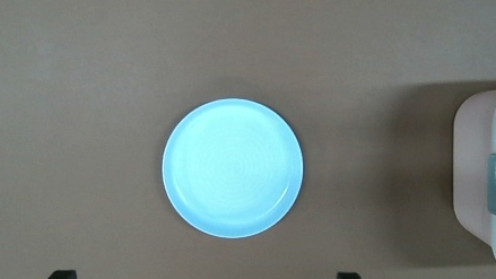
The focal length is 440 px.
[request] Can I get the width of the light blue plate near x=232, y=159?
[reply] around 0.185 m
